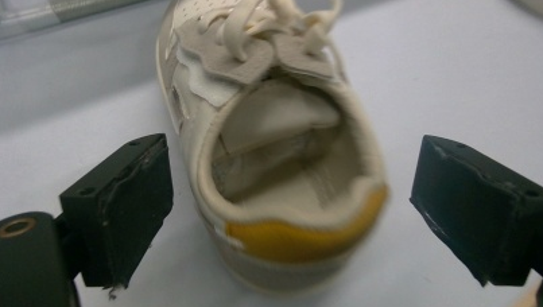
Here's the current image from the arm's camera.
### Tell me which of pixel (403, 213) and pixel (148, 292) is more distant from the lens. Answer in a sentence.
It would be pixel (403, 213).

### Tell me which of pixel (454, 50) and pixel (121, 34) is more distant from the lens. Answer in a sentence.
It would be pixel (454, 50).

### Tell me which of pixel (178, 210) and pixel (30, 65) is more distant from the lens. Answer in a sentence.
It would be pixel (30, 65).

### Depth to pixel (30, 142), please. Answer in a sentence.
Pixel (30, 142) sits about 5.6 inches away.

### How far is pixel (403, 213) from pixel (30, 142)? Answer in a sentence.
They're about 7.4 inches apart.

